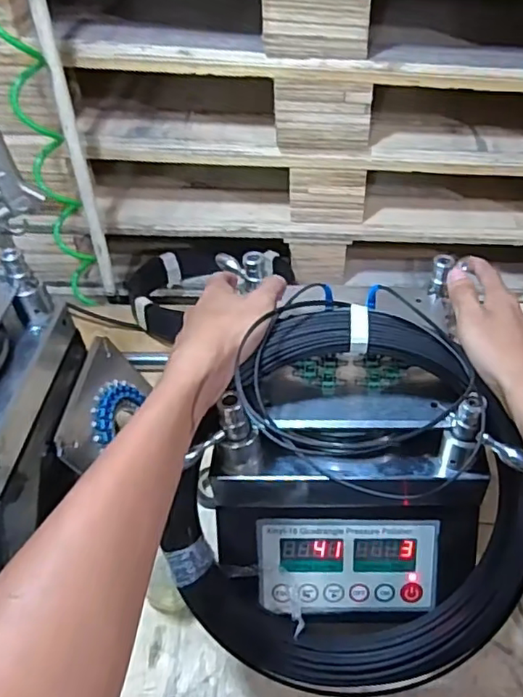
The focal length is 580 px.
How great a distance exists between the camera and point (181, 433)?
1.177ft

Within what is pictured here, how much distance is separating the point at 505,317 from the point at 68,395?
439 millimetres

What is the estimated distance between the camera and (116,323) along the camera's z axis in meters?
0.956

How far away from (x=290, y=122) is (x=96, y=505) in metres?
0.718

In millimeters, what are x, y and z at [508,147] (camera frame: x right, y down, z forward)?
(388, -309, 877)

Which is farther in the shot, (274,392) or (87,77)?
(87,77)

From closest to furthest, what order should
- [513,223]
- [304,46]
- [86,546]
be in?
[86,546]
[304,46]
[513,223]

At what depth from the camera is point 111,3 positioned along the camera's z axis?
100.7 centimetres

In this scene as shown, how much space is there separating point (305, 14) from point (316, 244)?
1.135 ft

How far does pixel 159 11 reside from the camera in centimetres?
98.7

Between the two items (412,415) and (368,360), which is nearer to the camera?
(412,415)

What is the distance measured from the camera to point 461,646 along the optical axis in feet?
1.334

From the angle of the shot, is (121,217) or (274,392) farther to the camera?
(121,217)

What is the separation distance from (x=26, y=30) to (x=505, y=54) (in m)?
0.654

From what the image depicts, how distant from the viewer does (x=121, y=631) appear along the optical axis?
0.285 metres

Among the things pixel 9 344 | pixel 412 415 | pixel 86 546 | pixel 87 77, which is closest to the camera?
pixel 86 546

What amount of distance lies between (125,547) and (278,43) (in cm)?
73.2

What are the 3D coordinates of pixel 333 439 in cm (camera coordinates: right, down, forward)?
(5.7, 7.2, 43.7)

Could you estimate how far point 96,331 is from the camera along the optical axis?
93.2cm

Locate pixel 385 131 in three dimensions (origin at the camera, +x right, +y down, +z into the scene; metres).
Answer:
(0.208, -0.346, 0.950)

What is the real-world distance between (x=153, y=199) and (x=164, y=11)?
10.98 inches

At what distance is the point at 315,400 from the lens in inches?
17.54

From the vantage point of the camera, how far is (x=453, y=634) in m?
0.415
